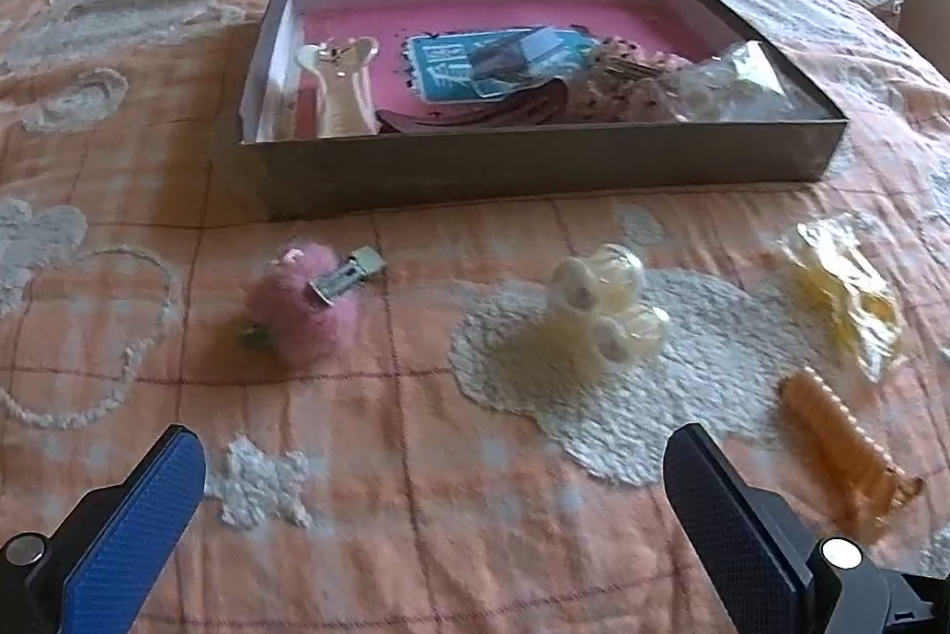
The z-distance from the camera to the peach quilt located at (433, 628) is fourteen centimetres.
The real-world distance between the peach quilt located at (433, 628) and the pink fuzzy hair clip located at (301, 304) is approximately ten centimetres.
The span of the pink fuzzy hair clip located at (301, 304) from edge to edge is three centimetres.
In this image, the depth of the pink fuzzy hair clip located at (301, 304) is roughly seventeen centimetres.
